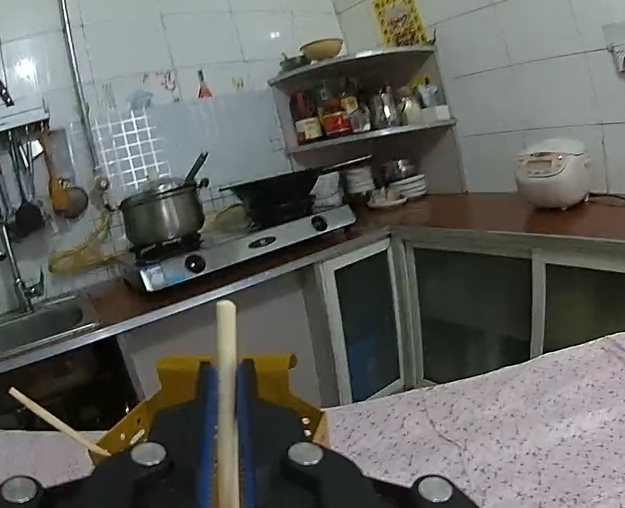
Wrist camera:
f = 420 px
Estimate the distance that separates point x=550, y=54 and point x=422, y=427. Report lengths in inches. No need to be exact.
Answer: 56 inches
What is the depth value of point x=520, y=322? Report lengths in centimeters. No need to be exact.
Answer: 109 centimeters
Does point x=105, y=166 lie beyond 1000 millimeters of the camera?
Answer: yes
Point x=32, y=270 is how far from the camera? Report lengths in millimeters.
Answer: 1168 millimeters
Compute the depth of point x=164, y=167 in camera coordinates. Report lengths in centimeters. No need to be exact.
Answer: 149 centimeters
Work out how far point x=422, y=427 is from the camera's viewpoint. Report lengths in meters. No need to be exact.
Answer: 0.40 meters
